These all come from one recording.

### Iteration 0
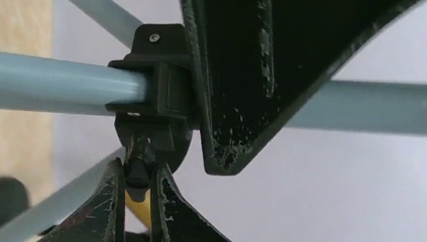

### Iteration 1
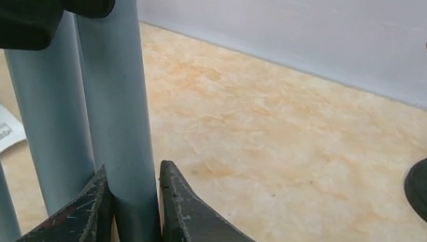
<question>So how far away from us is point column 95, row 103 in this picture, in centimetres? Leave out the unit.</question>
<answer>10</answer>
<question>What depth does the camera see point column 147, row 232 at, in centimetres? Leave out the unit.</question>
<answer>12</answer>
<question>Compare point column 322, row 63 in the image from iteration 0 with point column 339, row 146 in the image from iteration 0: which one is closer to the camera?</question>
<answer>point column 322, row 63 in the image from iteration 0</answer>
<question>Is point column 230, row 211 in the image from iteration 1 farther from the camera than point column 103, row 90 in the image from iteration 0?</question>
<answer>yes</answer>
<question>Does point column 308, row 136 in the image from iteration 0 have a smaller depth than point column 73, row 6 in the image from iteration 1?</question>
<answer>no</answer>
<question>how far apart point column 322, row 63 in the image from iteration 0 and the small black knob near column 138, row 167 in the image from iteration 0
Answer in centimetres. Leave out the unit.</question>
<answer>7</answer>
